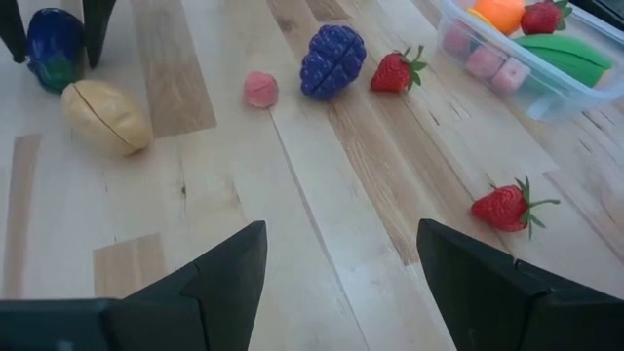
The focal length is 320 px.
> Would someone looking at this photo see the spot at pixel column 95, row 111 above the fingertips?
yes
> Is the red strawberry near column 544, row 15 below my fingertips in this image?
no
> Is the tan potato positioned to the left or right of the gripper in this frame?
left
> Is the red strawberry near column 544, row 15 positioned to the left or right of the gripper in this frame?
right
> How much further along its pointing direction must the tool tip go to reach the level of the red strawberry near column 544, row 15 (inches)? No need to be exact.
9
